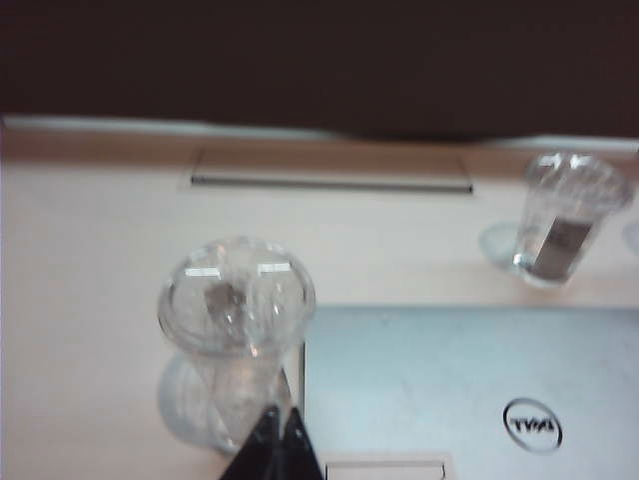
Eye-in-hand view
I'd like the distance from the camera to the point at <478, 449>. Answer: 0.31 m
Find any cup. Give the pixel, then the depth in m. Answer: <237, 320>, 0.26 m
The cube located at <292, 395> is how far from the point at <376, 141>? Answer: I don't see any cube in this image.
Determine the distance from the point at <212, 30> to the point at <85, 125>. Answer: 0.26 m
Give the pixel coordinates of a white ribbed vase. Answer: I can't tell, because I don't see any white ribbed vase.
